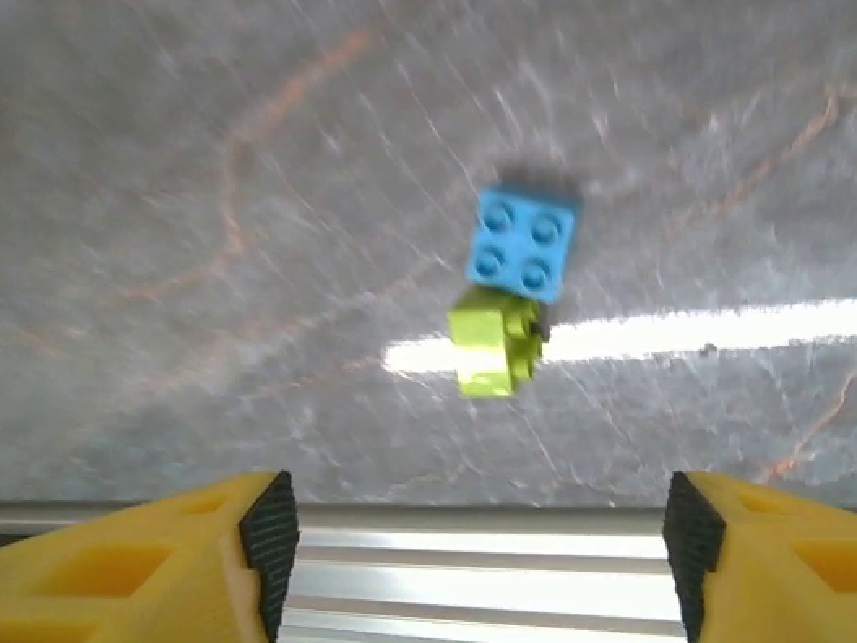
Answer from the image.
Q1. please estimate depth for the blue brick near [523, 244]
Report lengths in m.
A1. 0.210

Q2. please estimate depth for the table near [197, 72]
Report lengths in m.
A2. 0.251

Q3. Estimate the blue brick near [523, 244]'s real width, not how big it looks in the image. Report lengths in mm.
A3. 32

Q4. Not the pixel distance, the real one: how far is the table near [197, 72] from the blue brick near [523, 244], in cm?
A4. 15.1

